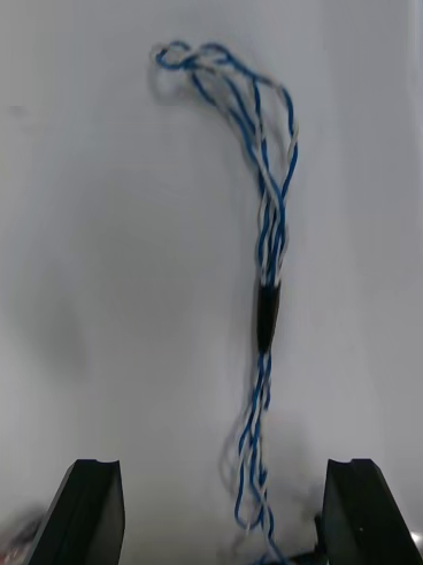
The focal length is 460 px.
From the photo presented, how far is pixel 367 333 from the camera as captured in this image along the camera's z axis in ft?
0.435

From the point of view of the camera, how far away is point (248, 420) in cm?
14.1

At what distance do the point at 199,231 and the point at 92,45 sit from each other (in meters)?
0.051

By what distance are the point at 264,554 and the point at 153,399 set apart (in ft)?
0.237

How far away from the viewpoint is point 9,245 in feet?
0.381

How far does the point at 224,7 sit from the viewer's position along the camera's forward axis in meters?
0.099

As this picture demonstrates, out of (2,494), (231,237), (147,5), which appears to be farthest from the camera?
(2,494)

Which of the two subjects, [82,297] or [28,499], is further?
[28,499]

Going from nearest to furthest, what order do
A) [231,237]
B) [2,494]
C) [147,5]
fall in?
[147,5], [231,237], [2,494]

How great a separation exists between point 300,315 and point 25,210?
3.08 inches

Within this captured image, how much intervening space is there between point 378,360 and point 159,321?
0.066 metres

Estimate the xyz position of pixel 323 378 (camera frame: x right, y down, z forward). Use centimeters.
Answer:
(3.4, 2.8, 13.7)

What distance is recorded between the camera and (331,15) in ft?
0.332

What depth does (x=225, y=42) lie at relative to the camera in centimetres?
10.2

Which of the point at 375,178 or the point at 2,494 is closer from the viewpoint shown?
the point at 375,178

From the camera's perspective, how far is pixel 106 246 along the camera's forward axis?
0.118 m

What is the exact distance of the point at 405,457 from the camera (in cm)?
14.9

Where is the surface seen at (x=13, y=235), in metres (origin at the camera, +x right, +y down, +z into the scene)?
(-0.050, -0.012, 0.115)

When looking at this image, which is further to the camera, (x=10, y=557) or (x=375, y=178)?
(x=10, y=557)

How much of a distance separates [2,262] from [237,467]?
9.3cm

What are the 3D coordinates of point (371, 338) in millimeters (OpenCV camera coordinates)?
(47, 16, 133)

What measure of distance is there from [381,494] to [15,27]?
12.6cm

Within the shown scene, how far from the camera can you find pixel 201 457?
0.473ft
